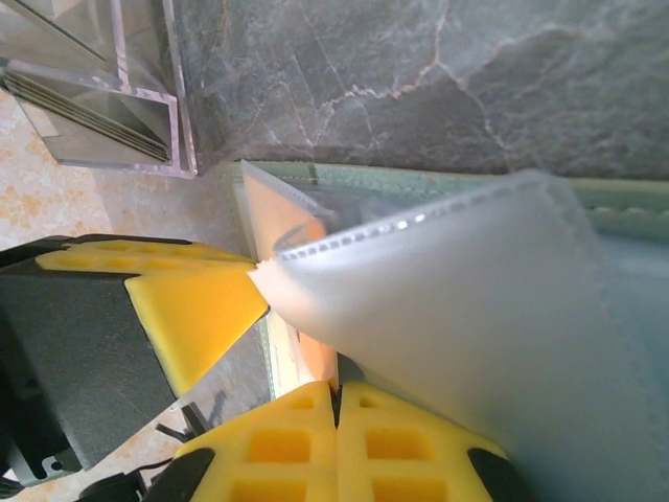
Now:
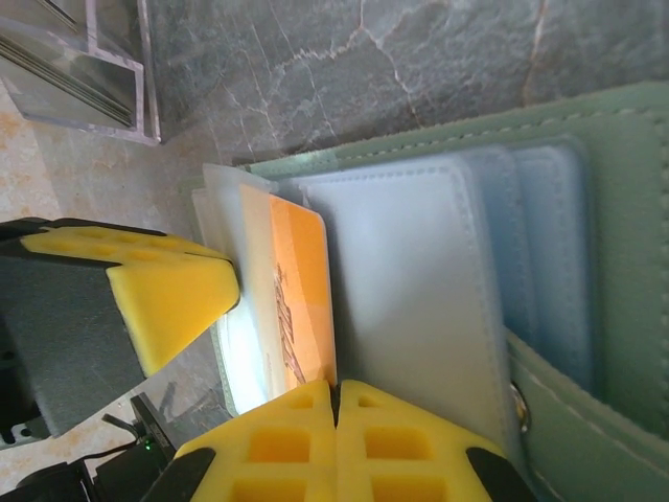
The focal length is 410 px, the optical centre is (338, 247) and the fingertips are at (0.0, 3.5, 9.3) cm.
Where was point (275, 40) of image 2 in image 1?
[321, 73]
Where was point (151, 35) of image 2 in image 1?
[182, 63]
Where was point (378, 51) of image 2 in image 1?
[461, 93]
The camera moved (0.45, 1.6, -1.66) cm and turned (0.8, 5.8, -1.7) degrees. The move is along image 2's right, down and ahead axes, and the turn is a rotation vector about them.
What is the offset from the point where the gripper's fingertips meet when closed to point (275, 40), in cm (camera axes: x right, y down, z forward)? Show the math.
In image 1: (321, 73)
Lens distortion: small
With the camera's turn undone = (321, 73) rotated by (-0.8, -5.8, 1.7) degrees = (284, 77)
Shift in y = 77 − 40 = 37 px
Pixels from centre = 77 − 247 = -170 px
Depth = (focal length × move down − pixels from centre × move ahead) ÷ shift = (410 × 1.6 − (-170) × (-1.66)) ÷ 37 = (656 − 282.2) ÷ 37 = 373.8 ÷ 37 = 10.1 cm
Right of the camera = (x − centre x) × depth ÷ focal length = (275 − 338) × 10.1 ÷ 410 = -1.6 cm
Down from the camera = (y − centre y) × depth ÷ focal length = (40 − 247) × 10.1 ÷ 410 = -5.1 cm
Offset = (right, down, depth) − fingertips = (-1.6, -5.1, 10.1) − (0.0, 3.5, 9.3) = (-1.6, -8.6, 0.8) cm
Between the fingers? no
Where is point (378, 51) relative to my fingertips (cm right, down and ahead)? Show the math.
In image 1: (461, 93)
Lens distortion: small
With the camera's turn undone = (461, 93) rotated by (-0.8, -5.8, 1.7) degrees = (421, 106)
Shift in y = 106 − 51 = 55 px
Pixels from centre = 106 − 247 = -141 px
Depth = (focal length × move down − pixels from centre × move ahead) ÷ shift = (410 × 1.6 − (-141) × (-1.66)) ÷ 55 = (656 − 234.06) ÷ 55 = 421.94 ÷ 55 = 7.7 cm
Right of the camera = (x − centre x) × depth ÷ focal length = (378 − 338) × 7.7 ÷ 410 = 0.8 cm
Down from the camera = (y − centre y) × depth ÷ focal length = (51 − 247) × 7.7 ÷ 410 = -3.7 cm
Offset = (right, down, depth) − fingertips = (0.8, -3.7, 7.7) − (0.0, 3.5, 9.3) = (0.8, -7.2, -1.6) cm
Between the fingers? no
